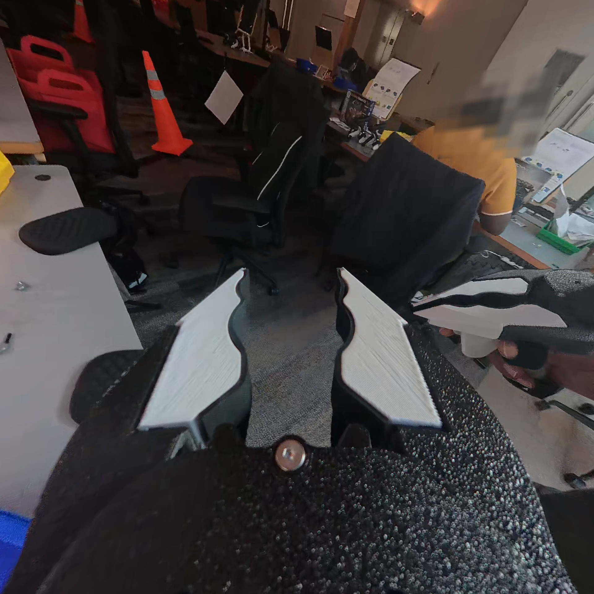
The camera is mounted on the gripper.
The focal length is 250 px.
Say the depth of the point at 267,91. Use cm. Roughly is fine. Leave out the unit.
158
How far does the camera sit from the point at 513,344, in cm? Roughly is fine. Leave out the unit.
20
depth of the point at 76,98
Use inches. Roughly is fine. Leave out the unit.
42
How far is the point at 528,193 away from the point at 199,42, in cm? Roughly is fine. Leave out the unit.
354
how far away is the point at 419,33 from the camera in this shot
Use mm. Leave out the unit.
4093
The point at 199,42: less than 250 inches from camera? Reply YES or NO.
YES
